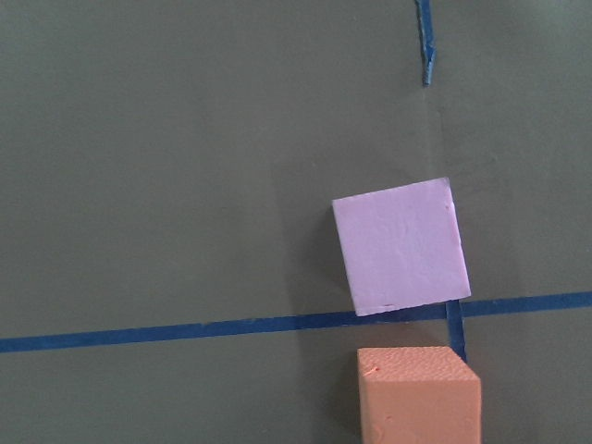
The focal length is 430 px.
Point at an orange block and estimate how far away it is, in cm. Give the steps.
Position in the image: (420, 393)
Edges: (360, 395), (480, 395)
Size in pixels = 480 - 360 = 120 px
True size ~ 5.8 cm
Distance from the camera = focal length * true size / size in pixels = 430 * 5.8 / 120 = 20.8 cm
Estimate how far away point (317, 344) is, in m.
0.28
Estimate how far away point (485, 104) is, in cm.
27.4
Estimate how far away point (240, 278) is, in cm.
28.8
